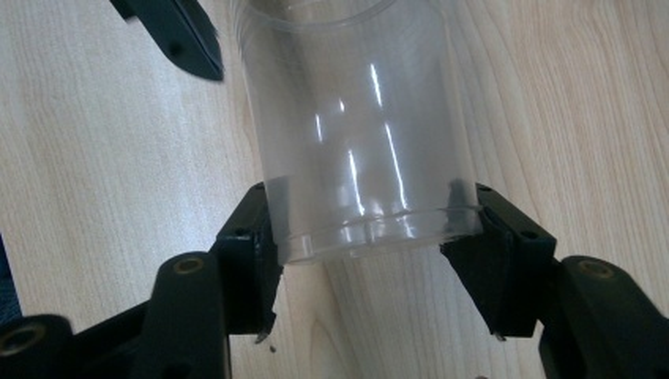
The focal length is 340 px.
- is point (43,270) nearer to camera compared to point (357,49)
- No
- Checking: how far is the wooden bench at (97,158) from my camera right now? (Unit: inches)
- 6.1 inches
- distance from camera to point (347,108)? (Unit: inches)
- 3.0 inches
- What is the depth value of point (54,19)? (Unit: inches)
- 5.9 inches
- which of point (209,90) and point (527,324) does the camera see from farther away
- Point (209,90)
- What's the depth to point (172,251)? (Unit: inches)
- 6.3 inches
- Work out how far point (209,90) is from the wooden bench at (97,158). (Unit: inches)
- 2.3 inches
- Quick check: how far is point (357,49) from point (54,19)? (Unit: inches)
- 6.1 inches
